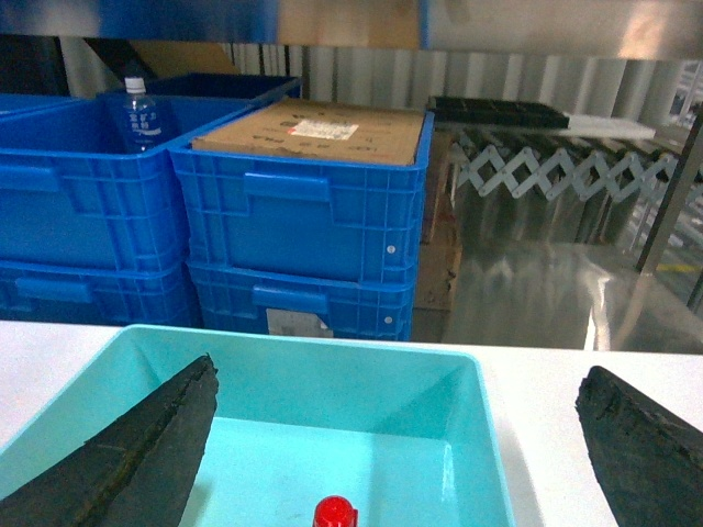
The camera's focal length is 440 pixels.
* **approach-axis distance from the fingertips to the blue box @ <385, 427>:** 21 centimeters
* **the blue box @ <385, 427> vertical alignment error from the tool axis, hand camera:** 27 centimeters down
